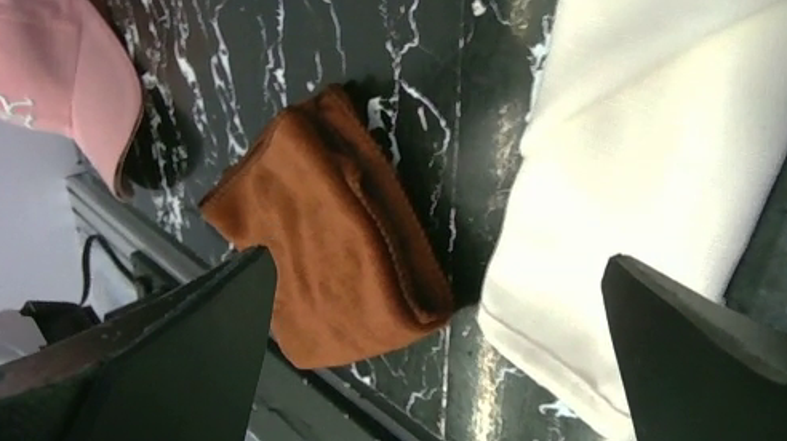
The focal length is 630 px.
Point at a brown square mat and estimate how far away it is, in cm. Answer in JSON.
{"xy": [330, 242], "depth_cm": 35.6}
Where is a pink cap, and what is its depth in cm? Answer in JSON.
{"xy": [19, 50], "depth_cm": 51.8}
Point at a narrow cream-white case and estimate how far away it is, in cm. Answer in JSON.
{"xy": [690, 64], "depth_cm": 18.5}
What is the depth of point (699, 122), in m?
0.19
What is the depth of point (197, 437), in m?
0.10
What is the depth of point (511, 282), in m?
0.27
